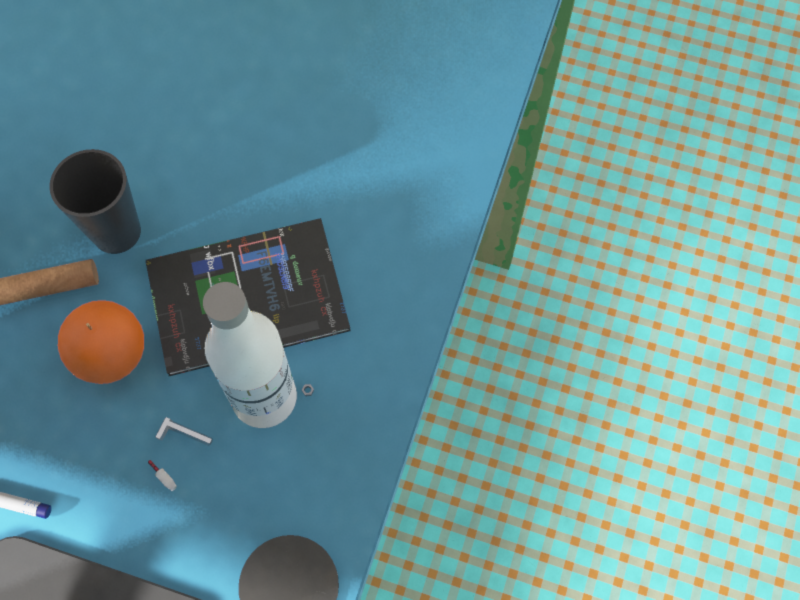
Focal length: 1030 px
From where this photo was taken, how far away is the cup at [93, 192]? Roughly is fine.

98 cm

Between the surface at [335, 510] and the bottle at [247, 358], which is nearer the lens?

the bottle at [247, 358]

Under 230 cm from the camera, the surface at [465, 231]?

yes

